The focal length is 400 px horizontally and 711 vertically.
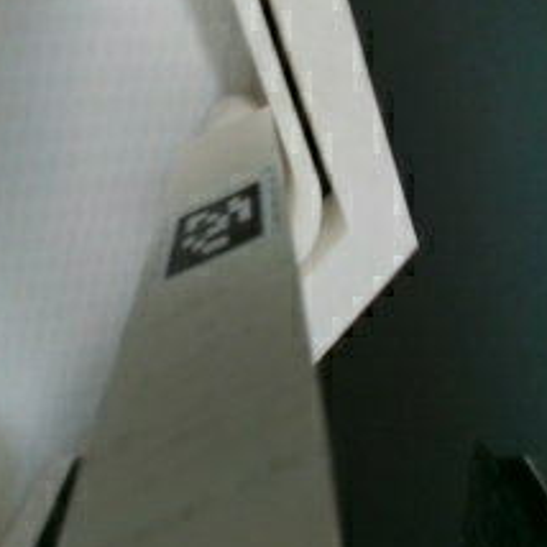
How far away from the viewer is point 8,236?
6.38 inches

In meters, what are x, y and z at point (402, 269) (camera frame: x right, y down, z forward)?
(0.059, -0.001, 0.185)

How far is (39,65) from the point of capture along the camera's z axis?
0.495 feet

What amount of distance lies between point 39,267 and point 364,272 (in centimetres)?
13.0

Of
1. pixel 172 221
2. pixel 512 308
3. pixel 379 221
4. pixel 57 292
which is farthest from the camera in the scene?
pixel 512 308

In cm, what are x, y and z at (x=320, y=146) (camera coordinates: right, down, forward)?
(1.6, -2.5, 14.0)

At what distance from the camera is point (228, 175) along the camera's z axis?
112mm

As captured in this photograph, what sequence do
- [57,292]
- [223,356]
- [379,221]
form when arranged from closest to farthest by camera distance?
[223,356] < [379,221] < [57,292]

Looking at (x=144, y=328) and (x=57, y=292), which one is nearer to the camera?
(x=144, y=328)

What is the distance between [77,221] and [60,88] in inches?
1.16

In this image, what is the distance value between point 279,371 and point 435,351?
0.160 meters

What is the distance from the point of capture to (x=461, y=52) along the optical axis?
0.546ft

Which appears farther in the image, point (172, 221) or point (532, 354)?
point (532, 354)

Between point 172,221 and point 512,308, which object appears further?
point 512,308

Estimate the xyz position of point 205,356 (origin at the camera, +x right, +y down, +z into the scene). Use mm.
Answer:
(-11, 7, 63)

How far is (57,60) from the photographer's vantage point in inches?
5.95

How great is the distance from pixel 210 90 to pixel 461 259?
4.74 inches

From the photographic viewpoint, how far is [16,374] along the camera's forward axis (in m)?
0.174

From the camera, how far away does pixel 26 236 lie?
0.163m

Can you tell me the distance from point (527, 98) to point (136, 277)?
0.172 m

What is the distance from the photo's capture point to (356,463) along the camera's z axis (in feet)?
0.673

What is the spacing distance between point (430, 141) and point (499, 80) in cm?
3.2

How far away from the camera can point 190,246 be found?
91mm
